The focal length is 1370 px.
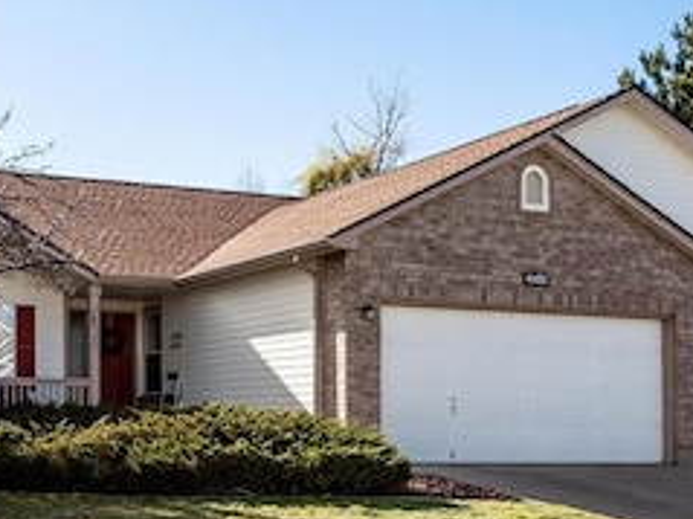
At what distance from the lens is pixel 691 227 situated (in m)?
22.8

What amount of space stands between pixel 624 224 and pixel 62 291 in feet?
28.0

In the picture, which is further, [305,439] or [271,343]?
[271,343]

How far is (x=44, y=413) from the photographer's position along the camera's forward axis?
17629 millimetres

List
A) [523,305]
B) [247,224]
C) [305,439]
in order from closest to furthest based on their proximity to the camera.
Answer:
[305,439] → [523,305] → [247,224]

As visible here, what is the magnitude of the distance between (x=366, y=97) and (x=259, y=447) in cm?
2973

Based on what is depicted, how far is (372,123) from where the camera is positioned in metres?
44.1

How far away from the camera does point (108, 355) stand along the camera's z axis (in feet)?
79.5

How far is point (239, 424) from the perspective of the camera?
52.4ft

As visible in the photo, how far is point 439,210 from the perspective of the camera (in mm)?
19447

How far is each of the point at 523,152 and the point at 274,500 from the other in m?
7.71

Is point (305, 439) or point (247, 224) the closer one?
point (305, 439)

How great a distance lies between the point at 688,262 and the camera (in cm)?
2151

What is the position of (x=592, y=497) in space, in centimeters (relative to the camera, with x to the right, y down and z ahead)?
(300, 290, 1669)

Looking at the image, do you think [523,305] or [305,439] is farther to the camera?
[523,305]

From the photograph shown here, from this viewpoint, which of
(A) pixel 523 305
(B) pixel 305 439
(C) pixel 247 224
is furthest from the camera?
(C) pixel 247 224

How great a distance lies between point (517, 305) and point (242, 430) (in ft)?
18.6

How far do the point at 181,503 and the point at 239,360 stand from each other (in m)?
7.16

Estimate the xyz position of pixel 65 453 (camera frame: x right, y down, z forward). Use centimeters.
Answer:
(-303, 210, 1471)

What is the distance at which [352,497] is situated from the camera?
1516cm

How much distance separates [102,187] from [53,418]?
958cm

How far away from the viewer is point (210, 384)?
72.5ft

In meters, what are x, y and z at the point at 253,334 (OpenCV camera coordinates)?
(-1.41, 1.15, 20.73)
